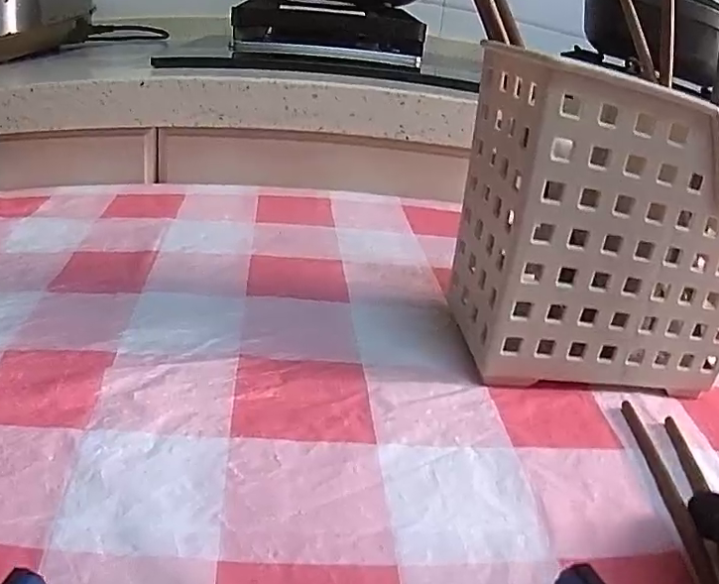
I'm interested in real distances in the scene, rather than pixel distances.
**Question:** I want to know how far the spot at <678, 129> is from the spot at <3, 399>.
**Answer:** Roughly 303 millimetres

**Question:** Is the spot at <416, 62> further away from the camera than the spot at <116, 478>? Reply YES or NO.
**Answer:** YES

**Question:** What is the depth value of the spot at <607, 123>?
**Answer:** Roughly 223 millimetres

**Question:** How far does the spot at <260, 456> lie from the point of view of this shot?
**Answer:** Roughly 215 millimetres

**Question:** distance camera the spot at <3, 399>
**Answer:** Roughly 224 millimetres

**Question:** How far is the spot at <177, 481> from where the picture was taken?
**Answer:** Roughly 198 millimetres

**Question:** depth of the spot at <678, 129>
**Answer:** Roughly 225 millimetres

